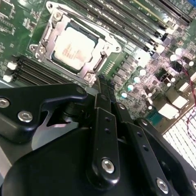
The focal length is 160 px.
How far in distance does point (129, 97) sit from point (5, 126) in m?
0.198

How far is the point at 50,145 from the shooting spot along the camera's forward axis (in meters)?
0.068

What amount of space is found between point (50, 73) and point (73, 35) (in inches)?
2.40

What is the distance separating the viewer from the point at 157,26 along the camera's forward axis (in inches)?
7.54

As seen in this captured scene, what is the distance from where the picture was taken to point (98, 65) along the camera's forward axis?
0.216 metres

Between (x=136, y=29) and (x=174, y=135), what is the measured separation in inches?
5.64

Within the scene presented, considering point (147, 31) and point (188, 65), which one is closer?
point (147, 31)

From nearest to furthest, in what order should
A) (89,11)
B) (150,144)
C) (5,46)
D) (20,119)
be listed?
(20,119)
(150,144)
(89,11)
(5,46)

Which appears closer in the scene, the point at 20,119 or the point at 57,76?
the point at 20,119

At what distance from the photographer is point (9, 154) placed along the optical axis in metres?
0.063

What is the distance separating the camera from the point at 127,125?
9.9 cm

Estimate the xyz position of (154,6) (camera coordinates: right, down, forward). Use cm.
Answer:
(6.4, -10.4, 18.3)

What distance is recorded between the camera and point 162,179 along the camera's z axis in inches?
2.71

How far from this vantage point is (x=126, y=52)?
0.210 metres

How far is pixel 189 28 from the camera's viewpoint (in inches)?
7.74

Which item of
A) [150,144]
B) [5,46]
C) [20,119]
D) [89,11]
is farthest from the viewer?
[5,46]

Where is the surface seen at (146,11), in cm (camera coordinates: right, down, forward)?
(5.6, -9.8, 18.6)

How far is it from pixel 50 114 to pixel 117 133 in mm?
45

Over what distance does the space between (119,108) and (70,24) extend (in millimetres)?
125

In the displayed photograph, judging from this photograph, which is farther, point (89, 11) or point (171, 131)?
point (171, 131)

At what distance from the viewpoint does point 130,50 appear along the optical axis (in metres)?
0.209

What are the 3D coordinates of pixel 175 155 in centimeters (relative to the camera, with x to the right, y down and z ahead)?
(4.5, 3.4, 9.6)

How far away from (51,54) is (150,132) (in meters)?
0.155
